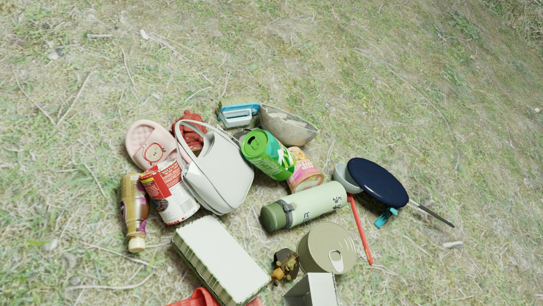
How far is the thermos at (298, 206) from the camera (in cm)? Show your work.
Edges: (259, 221), (346, 192)
Physical size across the view ≈ 22.8 cm
Size in pixels = sqrt((346 - 259)^2 + (221 - 192)^2) = 92 px
Focal length ≈ 390 px
Distance from the camera = focal length * physical size / size in pixels = 390 * 22.8 / 92 = 96.7 cm
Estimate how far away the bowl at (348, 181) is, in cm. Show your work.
Edges: (337, 163), (356, 193)
Physical size across the view ≈ 10.1 cm
Size in pixels = sqrt((356 - 337)^2 + (193 - 163)^2) = 36 px
Distance from the camera = focal length * physical size / size in pixels = 390 * 10.1 / 36 = 109.4 cm
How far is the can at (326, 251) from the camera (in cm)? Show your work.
Edges: (296, 248), (355, 248)
Physical size across the view ≈ 14.1 cm
Size in pixels = 355 - 296 = 59 px
Distance from the camera = focal length * physical size / size in pixels = 390 * 14.1 / 59 = 93.2 cm
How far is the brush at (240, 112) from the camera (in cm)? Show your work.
Edges: (215, 112), (260, 106)
Physical size across the view ≈ 12.6 cm
Size in pixels = sqrt((260 - 215)^2 + (112 - 106)^2) = 45 px
Distance from the camera = focal length * physical size / size in pixels = 390 * 12.6 / 45 = 109.2 cm
